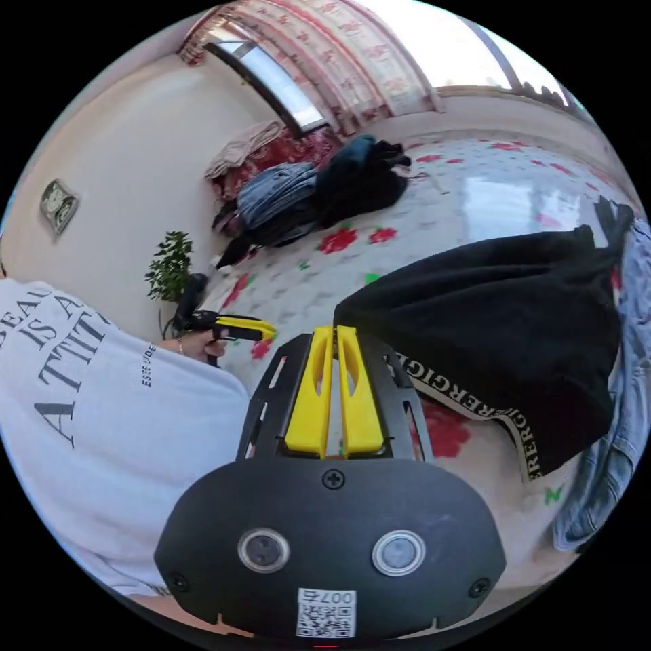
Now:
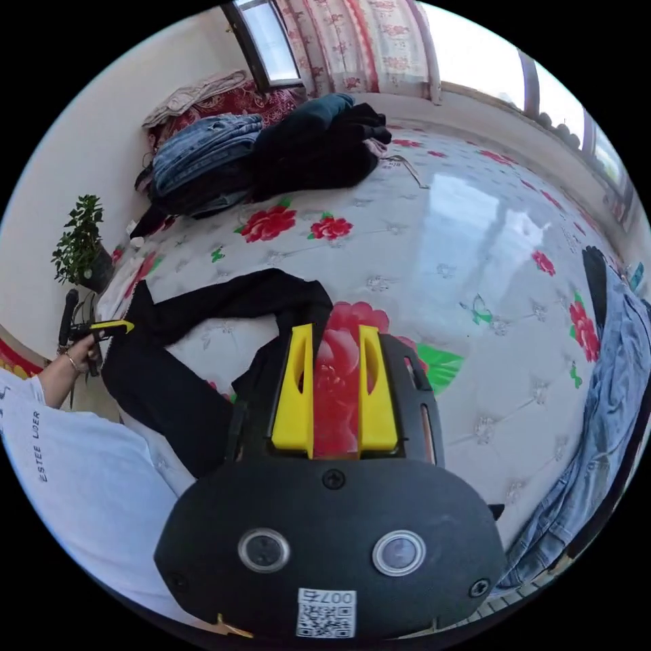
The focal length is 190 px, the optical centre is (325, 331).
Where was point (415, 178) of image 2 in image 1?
[438, 187]
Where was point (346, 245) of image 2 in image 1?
[396, 243]
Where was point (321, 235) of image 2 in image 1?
[376, 241]
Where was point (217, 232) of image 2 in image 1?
[299, 252]
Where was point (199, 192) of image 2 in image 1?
[279, 225]
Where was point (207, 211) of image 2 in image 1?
[286, 240]
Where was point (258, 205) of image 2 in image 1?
[326, 230]
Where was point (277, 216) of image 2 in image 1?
[343, 235]
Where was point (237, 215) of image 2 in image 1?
[312, 239]
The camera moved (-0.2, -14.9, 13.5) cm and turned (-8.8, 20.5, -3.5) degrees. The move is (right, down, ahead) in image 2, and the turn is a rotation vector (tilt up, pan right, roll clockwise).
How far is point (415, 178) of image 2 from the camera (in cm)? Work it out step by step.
In image 1: (438, 187)
Lens distortion: too large to triangulate
Depth by eye ≈ 44.3 cm
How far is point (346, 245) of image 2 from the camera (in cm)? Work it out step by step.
In image 1: (396, 243)
Lens distortion: too large to triangulate
Depth by eye ≈ 35.2 cm
